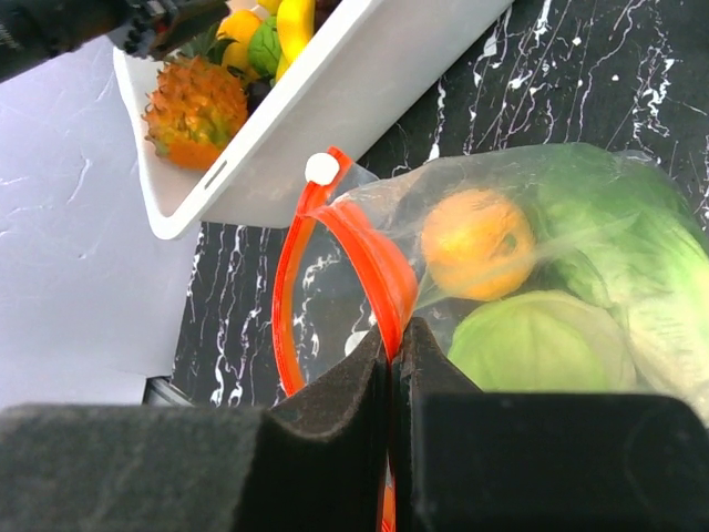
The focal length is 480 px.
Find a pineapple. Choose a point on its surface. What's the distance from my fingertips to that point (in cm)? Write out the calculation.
Where the fingertips would meet: pixel (395, 326), depth: about 14.9 cm
Pineapple: pixel (195, 116), depth: about 44.6 cm
Ahead = object depth - fingertip depth = 44.6 - 14.9 = 29.7 cm
Right of the fingertips: about -20.4 cm
Down from the fingertips: about -16.1 cm
Distance = sqrt(ahead^2 + right^2 + down^2) = sqrt(29.7^2 + (-20.4)^2 + (-16.1)^2) = 39.5 cm
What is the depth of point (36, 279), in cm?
57.1
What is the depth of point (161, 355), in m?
0.708
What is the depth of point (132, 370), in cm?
68.3
